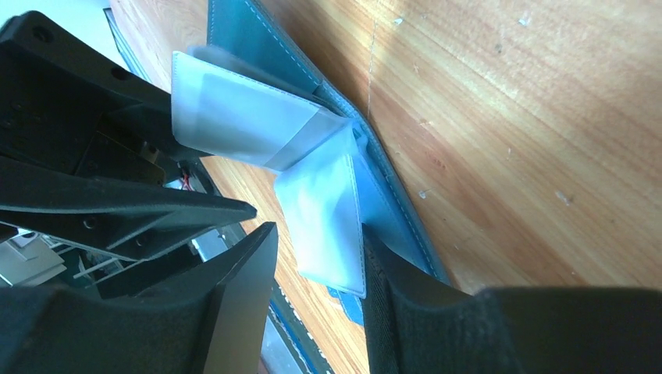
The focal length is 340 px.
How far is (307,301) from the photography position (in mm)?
282

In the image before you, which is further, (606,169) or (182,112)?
(182,112)

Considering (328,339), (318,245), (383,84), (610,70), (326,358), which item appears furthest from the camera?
(326,358)

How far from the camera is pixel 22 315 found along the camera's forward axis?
3.2 centimetres

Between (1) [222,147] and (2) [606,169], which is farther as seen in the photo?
(1) [222,147]

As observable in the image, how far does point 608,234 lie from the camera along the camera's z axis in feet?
0.24

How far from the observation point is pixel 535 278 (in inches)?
3.71

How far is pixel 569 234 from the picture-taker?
0.267 feet

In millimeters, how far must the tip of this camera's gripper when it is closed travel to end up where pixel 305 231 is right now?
21

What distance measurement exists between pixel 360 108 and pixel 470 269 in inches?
2.73

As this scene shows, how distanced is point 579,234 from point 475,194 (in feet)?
0.09

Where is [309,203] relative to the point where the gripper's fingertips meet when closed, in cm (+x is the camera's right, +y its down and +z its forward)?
(-0.3, -1.1, 1.2)

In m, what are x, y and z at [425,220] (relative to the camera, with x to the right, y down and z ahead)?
(0.036, 0.013, 0.122)

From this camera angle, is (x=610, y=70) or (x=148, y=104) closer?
(x=610, y=70)

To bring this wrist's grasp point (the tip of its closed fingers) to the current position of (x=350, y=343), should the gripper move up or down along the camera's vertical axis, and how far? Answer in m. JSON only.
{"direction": "down", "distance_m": 0.093}

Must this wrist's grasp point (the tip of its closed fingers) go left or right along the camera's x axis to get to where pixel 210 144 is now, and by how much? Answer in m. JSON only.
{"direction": "left", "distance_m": 0.051}

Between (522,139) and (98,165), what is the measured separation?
7.61 inches

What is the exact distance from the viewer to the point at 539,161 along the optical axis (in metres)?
0.08

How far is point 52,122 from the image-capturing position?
15.7cm

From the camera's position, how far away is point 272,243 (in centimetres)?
13.0

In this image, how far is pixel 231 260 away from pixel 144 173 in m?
0.14

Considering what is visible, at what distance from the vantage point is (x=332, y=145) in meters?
0.14

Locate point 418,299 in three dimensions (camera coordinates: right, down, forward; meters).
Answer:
(0.018, 0.023, 0.068)

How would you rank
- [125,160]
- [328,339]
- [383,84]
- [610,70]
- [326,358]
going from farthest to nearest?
[326,358] → [328,339] → [125,160] → [383,84] → [610,70]

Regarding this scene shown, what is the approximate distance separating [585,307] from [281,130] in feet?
0.41

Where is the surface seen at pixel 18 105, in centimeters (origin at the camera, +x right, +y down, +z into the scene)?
(-13.6, -3.5, 14.6)

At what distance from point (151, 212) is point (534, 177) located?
0.16 metres
